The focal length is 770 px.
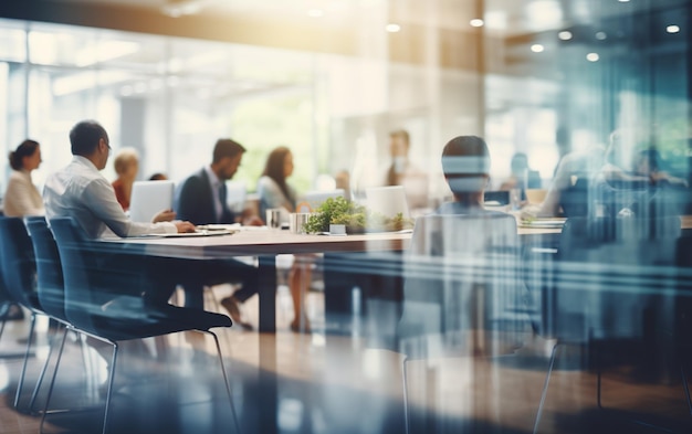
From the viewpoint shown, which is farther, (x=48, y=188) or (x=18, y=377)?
(x=18, y=377)

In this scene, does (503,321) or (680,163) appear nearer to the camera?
(503,321)

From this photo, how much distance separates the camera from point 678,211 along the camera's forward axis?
3580 mm

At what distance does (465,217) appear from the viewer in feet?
7.75

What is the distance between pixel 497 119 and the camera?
7051 millimetres

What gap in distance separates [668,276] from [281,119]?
21.9 ft

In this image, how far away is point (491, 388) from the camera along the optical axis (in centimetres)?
327

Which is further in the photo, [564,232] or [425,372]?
[425,372]

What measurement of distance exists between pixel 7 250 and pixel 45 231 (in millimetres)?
560

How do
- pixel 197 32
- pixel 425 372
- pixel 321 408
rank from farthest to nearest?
pixel 197 32 > pixel 425 372 > pixel 321 408

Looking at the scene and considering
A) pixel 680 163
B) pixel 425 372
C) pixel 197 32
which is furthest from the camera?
pixel 197 32

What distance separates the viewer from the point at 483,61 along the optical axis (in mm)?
7648

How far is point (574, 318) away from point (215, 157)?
6.88 ft

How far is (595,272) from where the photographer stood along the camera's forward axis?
2.86 m

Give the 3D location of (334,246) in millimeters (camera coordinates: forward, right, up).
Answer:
(2461, -37, -95)

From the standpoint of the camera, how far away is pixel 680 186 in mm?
4199

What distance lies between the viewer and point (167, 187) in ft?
11.7

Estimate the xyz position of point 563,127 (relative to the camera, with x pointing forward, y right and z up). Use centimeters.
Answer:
(630, 177, 73)

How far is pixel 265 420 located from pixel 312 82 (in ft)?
22.5

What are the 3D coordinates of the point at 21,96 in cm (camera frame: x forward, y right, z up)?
(502, -211, 78)

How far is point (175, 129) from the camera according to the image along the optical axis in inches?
326

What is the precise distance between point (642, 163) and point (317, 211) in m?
2.41

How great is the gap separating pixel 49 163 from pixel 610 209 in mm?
2607
